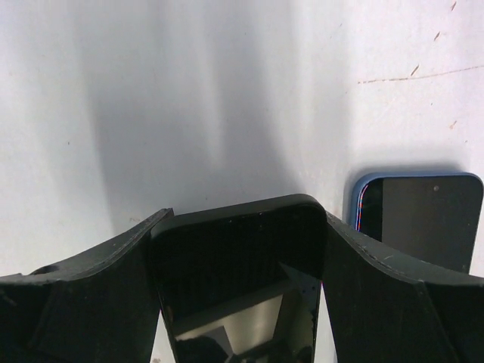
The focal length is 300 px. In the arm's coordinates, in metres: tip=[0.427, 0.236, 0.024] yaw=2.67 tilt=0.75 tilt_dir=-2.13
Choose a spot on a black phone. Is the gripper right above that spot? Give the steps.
Black phone: at (238, 280)
Spot straight below the gripper: (243, 217)
Gap right in the picture ≈ -0.003 m
Gap up in the picture ≈ -0.022 m
Picture right, in the arm's axes = (cos(yaw), sin(yaw)) = (cos(2.67), sin(2.67)) = (-0.891, 0.454)
Picture up, in the arm's axes = (-sin(yaw), cos(yaw)) = (-0.454, -0.891)
Move = gap right * picture right + gap up * picture up = -0.003 * (-0.891, 0.454) + (-0.022) * (-0.454, -0.891) = (0.013, 0.018) m
Target = tip + move = (0.427, 0.236) + (0.013, 0.018) = (0.440, 0.254) m
Distance to move = sqrt(0.013^2 + 0.018^2) = 0.022 m
Lined up (within 0.02 m)? 0.022 >= 0.02, so no
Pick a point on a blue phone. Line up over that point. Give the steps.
Blue phone: at (423, 215)
Spot straight below the gripper: (243, 217)
Gap right in the picture ≈ 0.099 m
Gap up in the picture ≈ -0.003 m
Picture right, in the arm's axes = (cos(yaw), sin(yaw)) = (cos(2.67), sin(2.67)) = (-0.891, 0.454)
Picture up, in the arm's axes = (-sin(yaw), cos(yaw)) = (-0.454, -0.891)
Move = gap right * picture right + gap up * picture up = 0.099 * (-0.891, 0.454) + (-0.003) * (-0.454, -0.891) = (-0.087, 0.048) m
Target = tip + move = (0.427, 0.236) + (-0.087, 0.048) = (0.340, 0.284) m
Distance to move = sqrt((-0.087)^2 + 0.048^2) = 0.099 m
Lined up already (within 0.02 m)? 0.099 >= 0.02, so no
